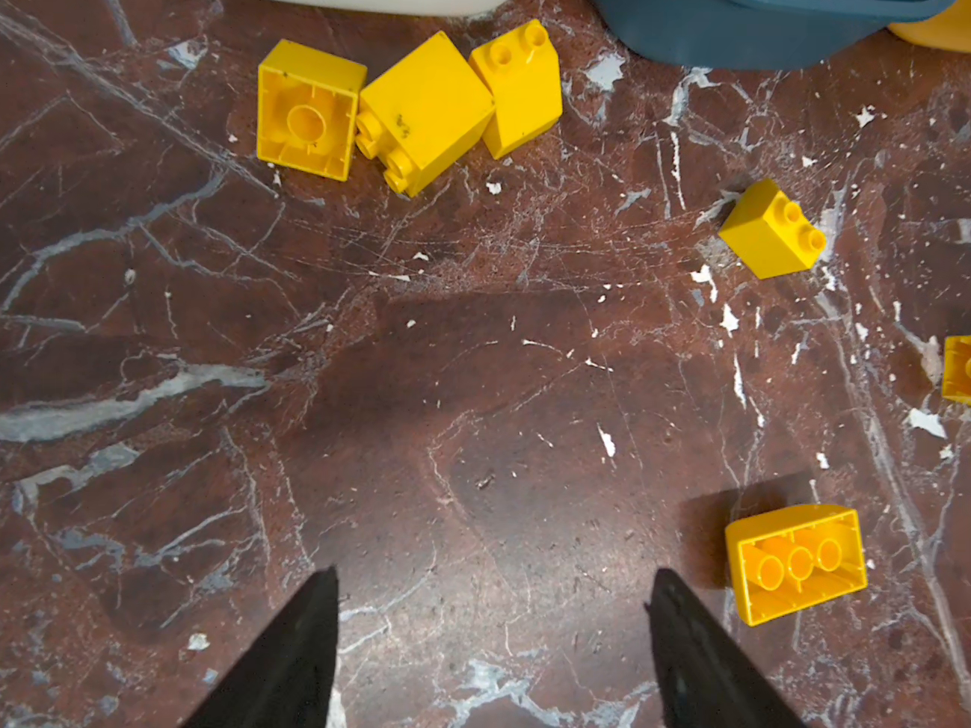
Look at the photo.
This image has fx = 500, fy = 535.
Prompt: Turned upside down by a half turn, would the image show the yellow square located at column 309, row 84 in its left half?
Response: no

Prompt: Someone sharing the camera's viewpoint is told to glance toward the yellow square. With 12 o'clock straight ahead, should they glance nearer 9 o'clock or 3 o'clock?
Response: 9 o'clock

